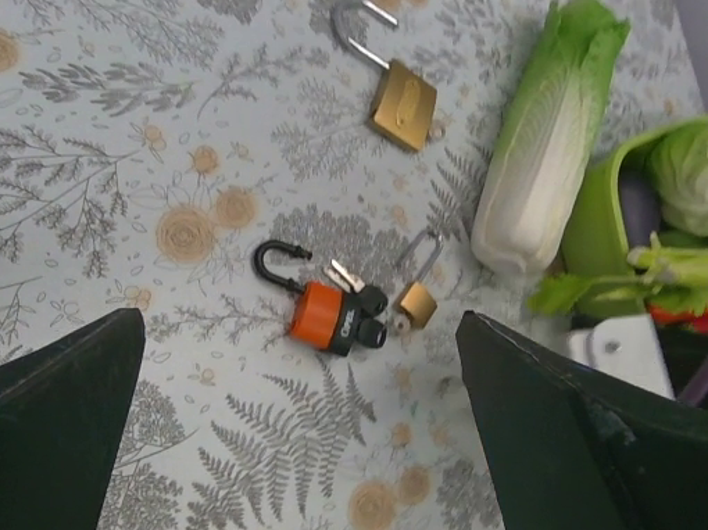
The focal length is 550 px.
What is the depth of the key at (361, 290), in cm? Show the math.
Real span ≈ 5.4 cm
Edges: (331, 260), (382, 311)
Apparent span = √((382 - 331)² + (311 - 260)²) = 72 px
Depth = focal length × real span / apparent span = 550 × 5.4 / 72 = 41.2 cm
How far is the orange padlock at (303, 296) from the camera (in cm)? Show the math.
Real span ≈ 9.4 cm
Edges: (256, 249), (352, 345)
Apparent span = √((352 - 256)² + (345 - 249)²) = 136 px
Depth = focal length × real span / apparent span = 550 × 9.4 / 136 = 38.0 cm
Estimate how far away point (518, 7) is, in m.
0.563
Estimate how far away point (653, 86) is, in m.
0.660
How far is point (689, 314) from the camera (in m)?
0.465
